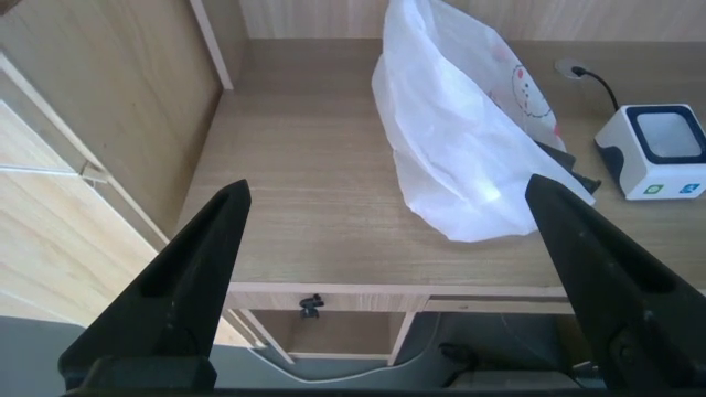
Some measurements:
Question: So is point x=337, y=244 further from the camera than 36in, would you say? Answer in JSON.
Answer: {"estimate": false}

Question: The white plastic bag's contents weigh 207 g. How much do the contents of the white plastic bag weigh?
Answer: 207 g

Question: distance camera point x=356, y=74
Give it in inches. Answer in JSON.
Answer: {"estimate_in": 23.5}

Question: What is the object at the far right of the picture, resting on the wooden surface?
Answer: It is a small white and dark device with a square window on top and a black cable behind it.

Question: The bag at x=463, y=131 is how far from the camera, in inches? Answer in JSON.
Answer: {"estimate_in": 15.5}

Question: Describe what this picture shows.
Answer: Two black gripper fingers reach over a wooden desk that holds a white plastic bag and a small white device with a cable, with an open compartment below the desktop.

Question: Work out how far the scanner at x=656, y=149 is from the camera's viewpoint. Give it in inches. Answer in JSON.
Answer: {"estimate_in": 17.0}

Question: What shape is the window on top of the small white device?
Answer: The window is square with rounded corners.

